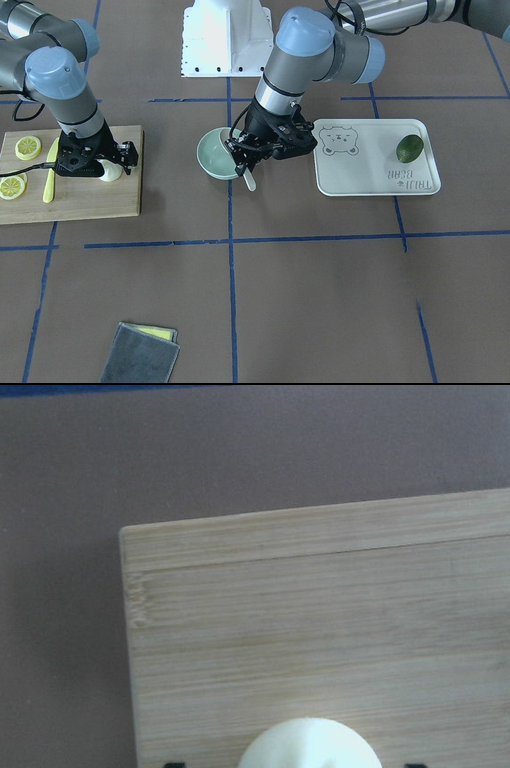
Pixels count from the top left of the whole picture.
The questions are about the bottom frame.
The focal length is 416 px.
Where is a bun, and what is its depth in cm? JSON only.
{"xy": [310, 746], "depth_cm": 14.4}
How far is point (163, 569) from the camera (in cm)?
17.1
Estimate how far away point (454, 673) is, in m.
0.170
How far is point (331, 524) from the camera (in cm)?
17.2
